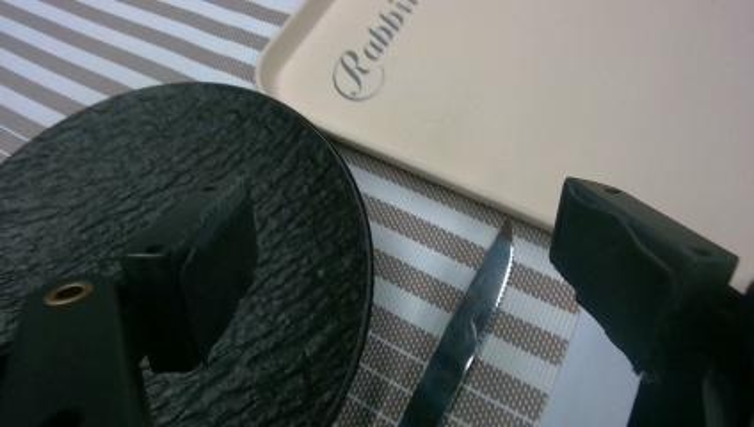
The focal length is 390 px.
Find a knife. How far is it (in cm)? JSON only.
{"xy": [454, 353], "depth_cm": 15.7}
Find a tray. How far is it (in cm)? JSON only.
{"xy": [505, 95], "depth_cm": 20.3}
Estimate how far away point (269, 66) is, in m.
0.22
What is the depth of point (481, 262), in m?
0.17
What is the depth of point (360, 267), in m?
0.16
